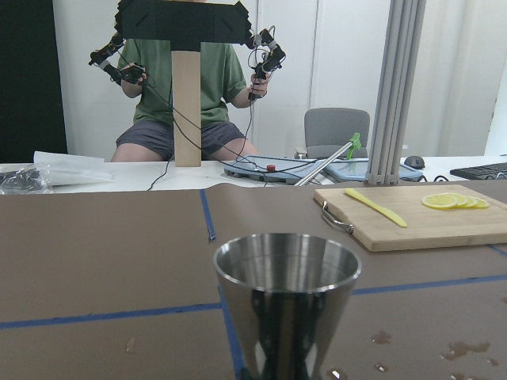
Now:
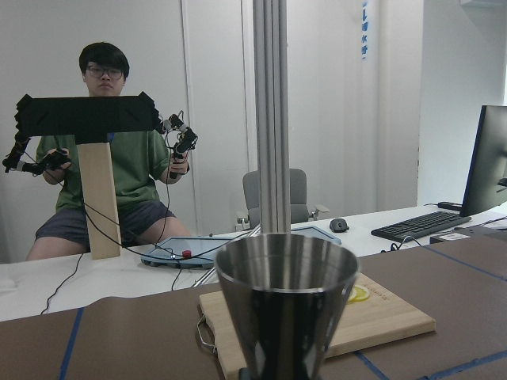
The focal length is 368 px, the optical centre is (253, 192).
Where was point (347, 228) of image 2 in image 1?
[423, 166]
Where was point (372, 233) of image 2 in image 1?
[452, 172]
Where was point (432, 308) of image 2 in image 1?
out of view
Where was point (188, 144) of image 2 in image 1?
[276, 62]
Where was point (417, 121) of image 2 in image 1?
[500, 69]
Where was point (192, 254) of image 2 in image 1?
[276, 169]
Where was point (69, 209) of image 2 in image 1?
[148, 121]
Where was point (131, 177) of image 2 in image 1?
[206, 97]
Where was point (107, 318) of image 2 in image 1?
[230, 198]
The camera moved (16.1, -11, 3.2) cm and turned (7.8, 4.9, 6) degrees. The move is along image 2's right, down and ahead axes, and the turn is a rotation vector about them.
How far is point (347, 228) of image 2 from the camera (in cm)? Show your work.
In image 1: (423, 166)
Lens distortion: small
Without the rotation = (423, 166) rotated by (-7.8, -4.9, -6) degrees = (385, 201)
Shift in x = 385 − 347 = 38 px
Pixels from centre = 385 − 253 = 132 px
Depth = (focal length × move right − pixels from centre × move ahead) / shift = (368 × 16.1 − 132 × 3.2) / 38 = (5924.8 − 422.4) / 38 = 5502.4 / 38 = 144.8 cm
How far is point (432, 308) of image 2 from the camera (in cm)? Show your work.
In image 1: out of view, so can't triangulate
Depth ≈ 62.8 cm
